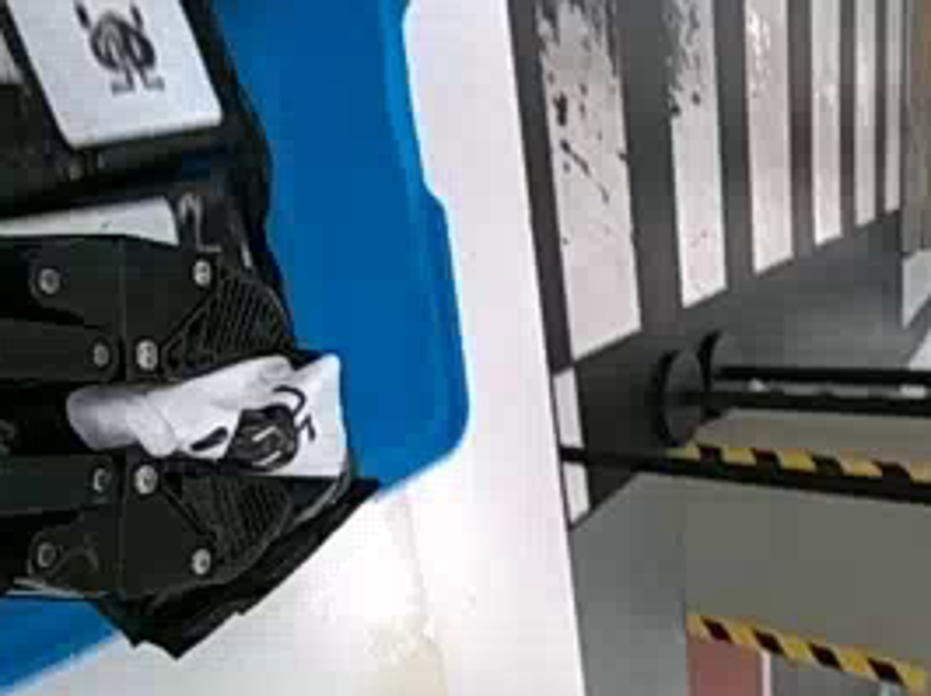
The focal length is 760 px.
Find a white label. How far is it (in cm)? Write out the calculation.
Location: (113, 47)
Edges: (39, 75), (199, 52)
Apparent size = sqrt((199 - 39)^2 + (75 - 52)^2) = 162 px
True size ≈ 6.0 cm
Distance = focal length * true size / apparent size = 760 * 6.0 / 162 = 28.1 cm
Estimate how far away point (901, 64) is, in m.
5.406
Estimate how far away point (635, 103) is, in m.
2.206
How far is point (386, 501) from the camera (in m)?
0.433
